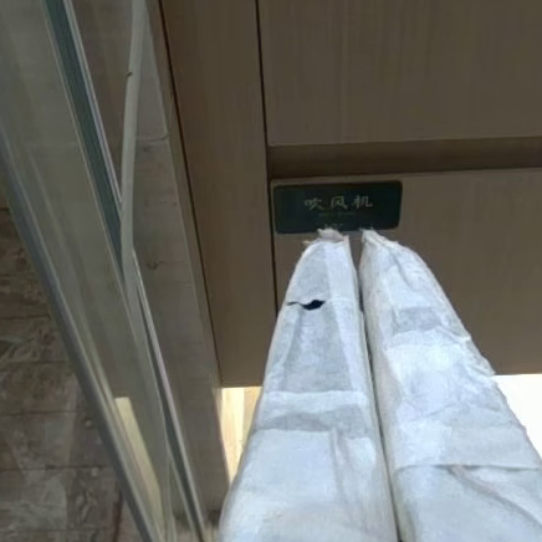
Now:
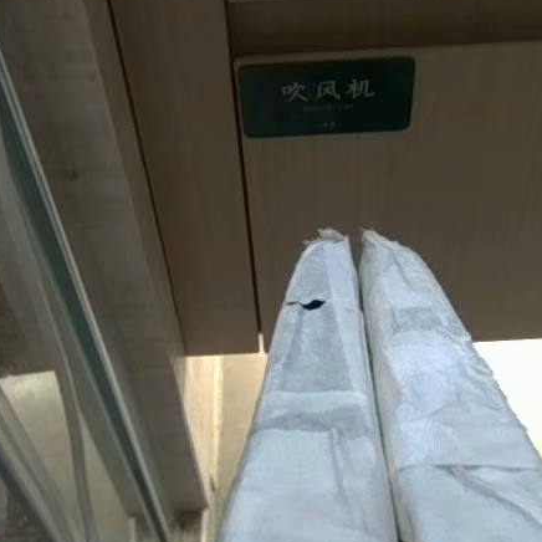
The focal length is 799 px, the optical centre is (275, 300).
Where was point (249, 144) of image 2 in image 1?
[278, 238]
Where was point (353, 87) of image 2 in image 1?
[357, 200]
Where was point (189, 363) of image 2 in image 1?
[223, 393]
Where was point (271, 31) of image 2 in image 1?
[298, 164]
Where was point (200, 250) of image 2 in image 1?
[237, 310]
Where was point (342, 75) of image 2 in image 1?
[349, 192]
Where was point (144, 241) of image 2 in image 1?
[201, 311]
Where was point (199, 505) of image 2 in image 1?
[226, 506]
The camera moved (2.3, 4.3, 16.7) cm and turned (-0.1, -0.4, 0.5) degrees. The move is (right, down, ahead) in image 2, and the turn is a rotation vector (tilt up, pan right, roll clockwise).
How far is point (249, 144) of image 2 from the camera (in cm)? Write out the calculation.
In image 1: (278, 238)
Lens distortion: small
Corrected for the turn = (278, 238) rotated by (0.1, 0.4, -0.5) degrees = (283, 237)
Shift in y = 237 − 144 = 93 px
Pixels from centre = 237 − 300 = -63 px
Depth = (focal length × move down − pixels from centre × move ahead) / shift = (799 × 4.3 − (-63) × 16.7) / 93 = (3435.7 − (-1052.1)) / 93 = 4487.8 / 93 = 48.3 cm
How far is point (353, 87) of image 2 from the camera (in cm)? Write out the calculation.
In image 1: (357, 200)
Lens distortion: small
Corrected for the turn = (357, 200) rotated by (0.1, 0.4, -0.5) degrees = (362, 198)
Shift in y = 198 − 87 = 111 px
Pixels from centre = 198 − 300 = -102 px
Depth = (focal length × move down − pixels from centre × move ahead) / shift = (799 × 4.3 − (-102) × 16.7) / 111 = (3435.7 − (-1703.4)) / 111 = 5139.1 / 111 = 46.3 cm
